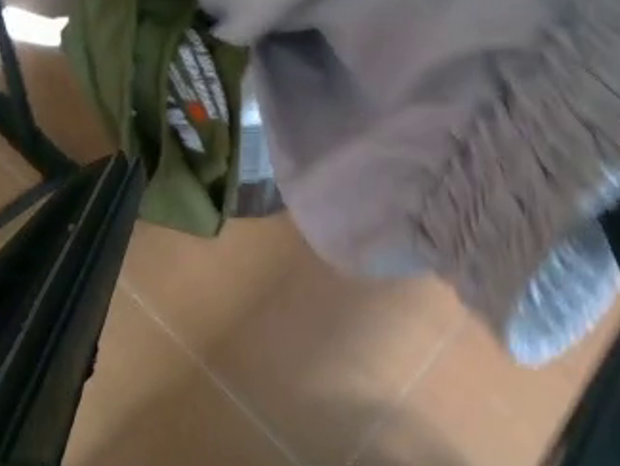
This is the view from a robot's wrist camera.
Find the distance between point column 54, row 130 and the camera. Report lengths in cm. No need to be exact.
94 cm
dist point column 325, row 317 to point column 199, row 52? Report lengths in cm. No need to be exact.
48 cm
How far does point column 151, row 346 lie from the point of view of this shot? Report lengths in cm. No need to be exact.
82 cm
